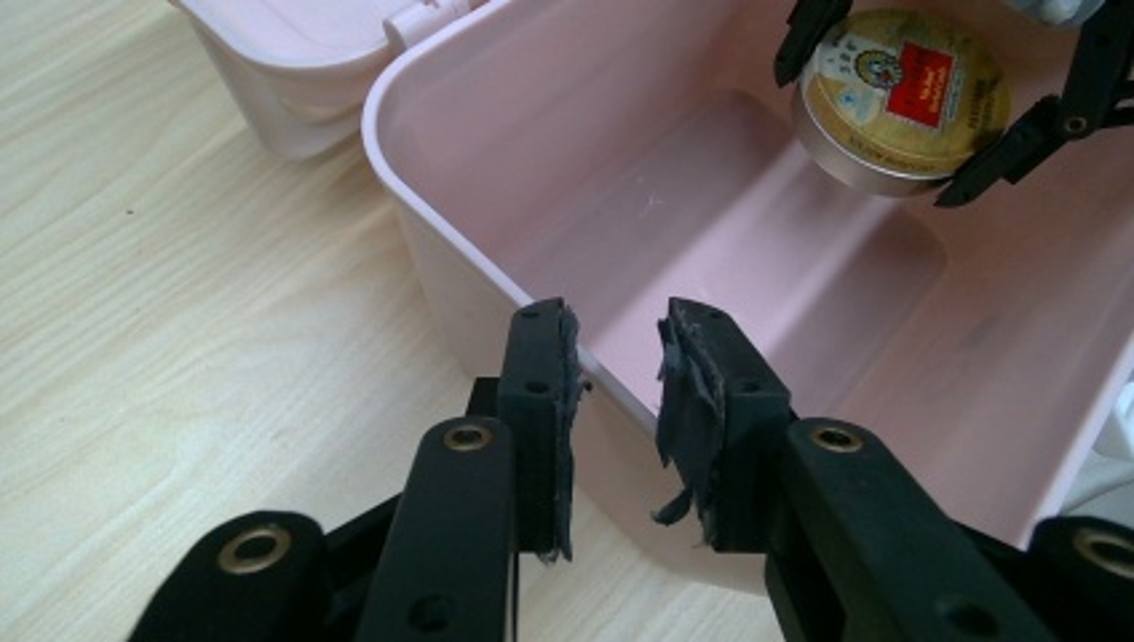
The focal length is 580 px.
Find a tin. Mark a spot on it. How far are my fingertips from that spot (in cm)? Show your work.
Where the fingertips would meet: at (616, 359), depth ≈ 11.4 cm
Tin: at (905, 89), depth ≈ 20.3 cm
Ahead = object depth − fingertip depth = 20.3 − 11.4 = 8.9 cm
Right of the fingertips ≈ 11.0 cm
Down from the fingertips ≈ -8.9 cm
Distance = √(ahead² + right² + down²) = √(8.9² + 11.0² + (-8.9)²) = 16.7 cm
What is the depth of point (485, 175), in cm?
20.1
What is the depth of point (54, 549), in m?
0.198
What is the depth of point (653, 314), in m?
0.250
